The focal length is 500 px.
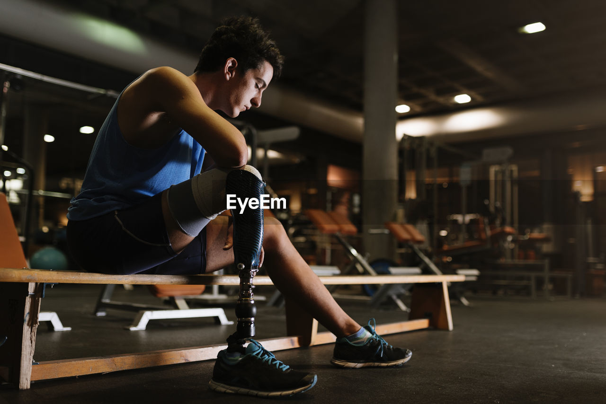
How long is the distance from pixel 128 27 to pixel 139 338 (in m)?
4.24

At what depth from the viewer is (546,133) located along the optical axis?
31.0 ft

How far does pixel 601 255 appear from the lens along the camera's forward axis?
841cm

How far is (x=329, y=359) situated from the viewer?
5.40 feet

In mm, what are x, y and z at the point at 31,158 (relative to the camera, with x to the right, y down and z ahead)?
(-4099, -662, 7617)

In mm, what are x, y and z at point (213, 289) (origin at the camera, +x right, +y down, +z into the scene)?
(-722, 706, 4051)

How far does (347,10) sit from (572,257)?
6129 mm

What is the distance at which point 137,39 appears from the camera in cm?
530

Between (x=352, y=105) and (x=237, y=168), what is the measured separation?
909 centimetres

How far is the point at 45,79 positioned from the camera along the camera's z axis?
157 inches

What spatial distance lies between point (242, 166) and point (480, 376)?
92 centimetres

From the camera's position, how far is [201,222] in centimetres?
118

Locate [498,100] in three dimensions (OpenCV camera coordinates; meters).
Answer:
(3.65, -1.90, 9.40)

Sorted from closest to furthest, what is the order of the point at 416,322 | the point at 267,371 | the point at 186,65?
the point at 267,371 → the point at 416,322 → the point at 186,65

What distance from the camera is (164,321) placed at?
9.45 ft

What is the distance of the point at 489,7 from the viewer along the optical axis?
5.95 metres

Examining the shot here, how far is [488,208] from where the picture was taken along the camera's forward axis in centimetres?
589

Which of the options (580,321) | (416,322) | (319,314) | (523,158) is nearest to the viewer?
(319,314)

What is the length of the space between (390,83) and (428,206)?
5.19 feet

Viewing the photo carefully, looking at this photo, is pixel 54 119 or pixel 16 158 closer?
pixel 16 158

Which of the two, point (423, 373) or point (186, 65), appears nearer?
point (423, 373)

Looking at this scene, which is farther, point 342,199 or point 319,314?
point 342,199

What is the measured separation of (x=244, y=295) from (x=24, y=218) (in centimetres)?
434
